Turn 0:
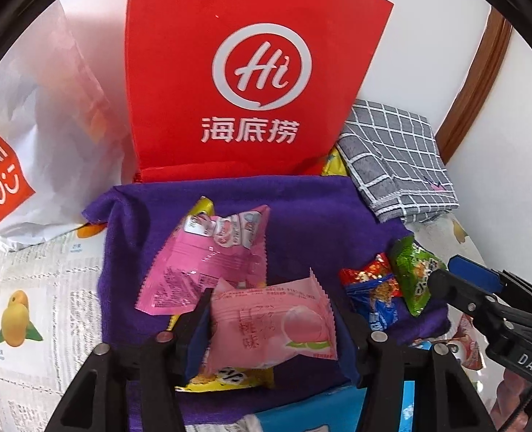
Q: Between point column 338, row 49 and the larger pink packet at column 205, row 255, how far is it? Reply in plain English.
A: The distance is about 8.1in.
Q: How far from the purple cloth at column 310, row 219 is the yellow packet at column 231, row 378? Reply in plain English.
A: About 7.5in apart.
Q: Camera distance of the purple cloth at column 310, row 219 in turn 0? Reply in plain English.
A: I'd estimate 10.2in.
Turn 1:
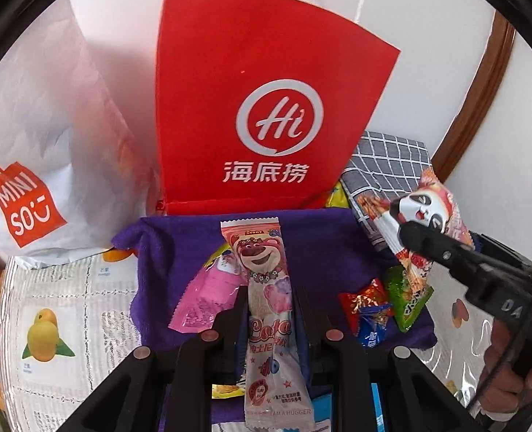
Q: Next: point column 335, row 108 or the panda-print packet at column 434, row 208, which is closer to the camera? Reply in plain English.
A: The panda-print packet at column 434, row 208 is closer to the camera.
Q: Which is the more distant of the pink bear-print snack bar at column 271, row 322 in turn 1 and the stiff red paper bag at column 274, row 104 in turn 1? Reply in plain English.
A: the stiff red paper bag
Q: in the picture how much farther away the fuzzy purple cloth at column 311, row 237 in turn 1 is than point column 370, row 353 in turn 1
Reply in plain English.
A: Around 9.4in deeper.
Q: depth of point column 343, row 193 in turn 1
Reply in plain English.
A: Roughly 13.0in from the viewpoint.
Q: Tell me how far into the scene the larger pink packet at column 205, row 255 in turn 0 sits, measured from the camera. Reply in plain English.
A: 5.3in from the camera.
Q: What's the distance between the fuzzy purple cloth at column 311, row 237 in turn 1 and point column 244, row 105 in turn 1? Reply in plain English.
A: My estimate is 7.7in.
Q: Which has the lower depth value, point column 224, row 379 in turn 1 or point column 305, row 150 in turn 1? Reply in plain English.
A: Pretty sure it's point column 224, row 379 in turn 1.
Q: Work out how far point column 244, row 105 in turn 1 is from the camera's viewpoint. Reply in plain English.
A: Estimated at 6.8in.
